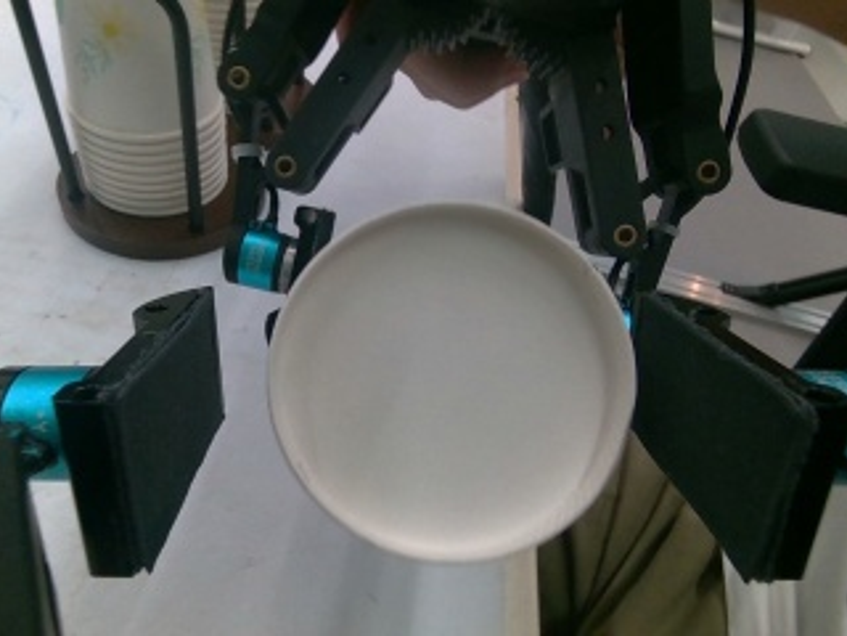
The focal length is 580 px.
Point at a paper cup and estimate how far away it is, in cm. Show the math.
Location: (453, 367)
Opposite edges: (271, 382), (633, 382)
Span in pixels = 633 - 271 = 362 px
Actual span ≈ 5.4 cm
Depth = focal length × actual span / span in pixels = 580 × 5.4 / 362 = 8.7 cm
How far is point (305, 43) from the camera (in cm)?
13.1
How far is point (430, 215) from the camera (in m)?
0.086
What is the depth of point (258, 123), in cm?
13.4
